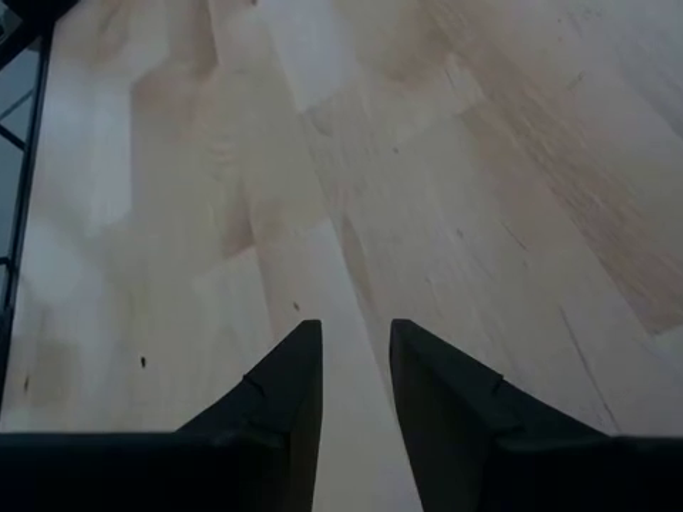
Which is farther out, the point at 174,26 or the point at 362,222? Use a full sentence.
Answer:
In this photo, of the point at 174,26 and the point at 362,222, the more distant one is the point at 174,26.
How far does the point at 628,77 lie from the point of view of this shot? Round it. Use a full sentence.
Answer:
Looking through the camera, the point at 628,77 is about 18 centimeters away.
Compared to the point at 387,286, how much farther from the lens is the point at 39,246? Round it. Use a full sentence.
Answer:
From the camera, the point at 39,246 is more distant than the point at 387,286 by 14 centimeters.
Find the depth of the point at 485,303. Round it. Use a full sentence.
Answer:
The estimated depth of the point at 485,303 from the camera is 17 centimeters.
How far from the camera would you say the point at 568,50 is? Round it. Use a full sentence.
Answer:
From where the picture was taken, the point at 568,50 is about 20 centimeters away.
